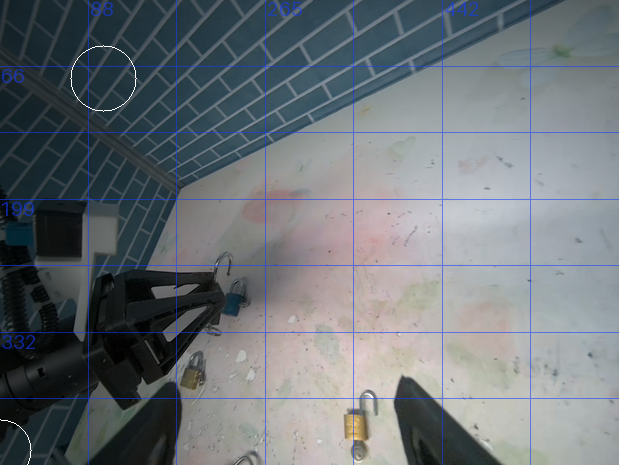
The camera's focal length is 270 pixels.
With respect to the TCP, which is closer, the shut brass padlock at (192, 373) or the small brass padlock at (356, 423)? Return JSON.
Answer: {"value": "small brass padlock"}
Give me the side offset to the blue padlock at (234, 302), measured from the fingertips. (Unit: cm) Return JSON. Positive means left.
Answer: {"left_cm": 7.9}
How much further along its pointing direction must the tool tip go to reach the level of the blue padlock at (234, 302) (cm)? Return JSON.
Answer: {"value_cm": 29.9}
